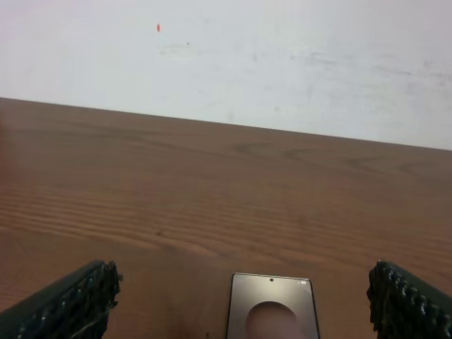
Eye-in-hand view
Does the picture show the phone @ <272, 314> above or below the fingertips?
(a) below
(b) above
(a) below
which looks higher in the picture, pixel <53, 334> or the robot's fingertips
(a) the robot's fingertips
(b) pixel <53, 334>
(a) the robot's fingertips
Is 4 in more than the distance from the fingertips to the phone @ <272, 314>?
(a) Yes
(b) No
(b) No
